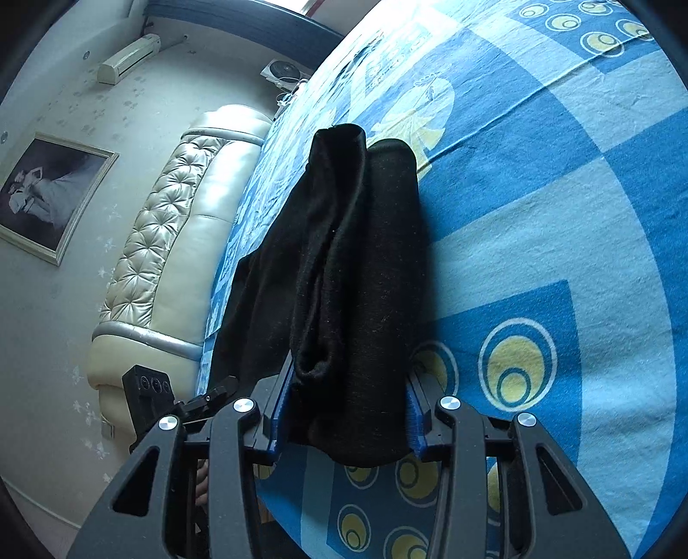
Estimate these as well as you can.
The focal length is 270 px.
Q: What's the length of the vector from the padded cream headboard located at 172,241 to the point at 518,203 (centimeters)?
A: 134.8
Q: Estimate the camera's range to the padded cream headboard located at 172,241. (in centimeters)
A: 106.0
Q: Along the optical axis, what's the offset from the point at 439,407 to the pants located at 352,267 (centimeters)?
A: 4.0
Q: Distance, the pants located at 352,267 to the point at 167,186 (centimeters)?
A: 152.3
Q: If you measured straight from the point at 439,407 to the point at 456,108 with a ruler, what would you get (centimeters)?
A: 19.9
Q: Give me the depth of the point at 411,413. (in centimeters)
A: 8.4
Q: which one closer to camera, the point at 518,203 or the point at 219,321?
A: point at 518,203
